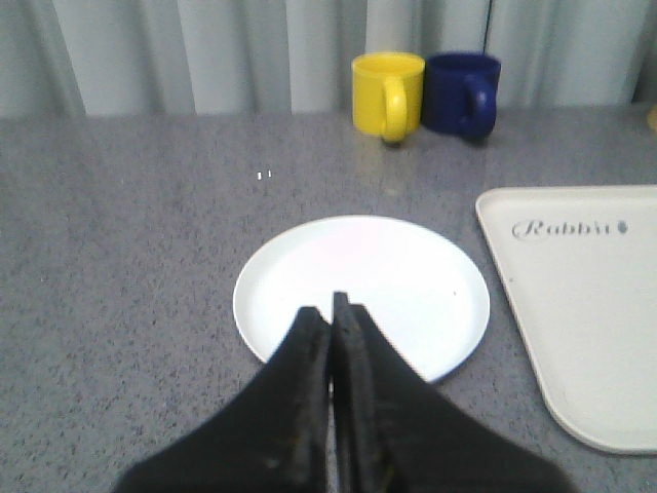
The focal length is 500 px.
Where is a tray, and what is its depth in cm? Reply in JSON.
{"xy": [573, 249], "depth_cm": 42.5}
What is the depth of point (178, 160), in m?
0.60
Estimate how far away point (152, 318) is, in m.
0.39
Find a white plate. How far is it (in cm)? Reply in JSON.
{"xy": [421, 288], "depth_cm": 40.0}
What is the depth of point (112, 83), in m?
0.70
